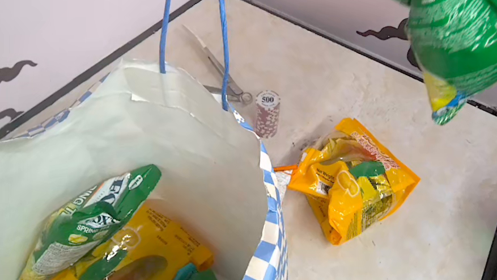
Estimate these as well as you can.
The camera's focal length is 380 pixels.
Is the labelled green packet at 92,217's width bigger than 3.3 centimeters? Yep.
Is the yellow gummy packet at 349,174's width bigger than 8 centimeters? Yep.
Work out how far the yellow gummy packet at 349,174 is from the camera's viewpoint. About 49.4 centimeters.
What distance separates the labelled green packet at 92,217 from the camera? About 36.9 centimeters.
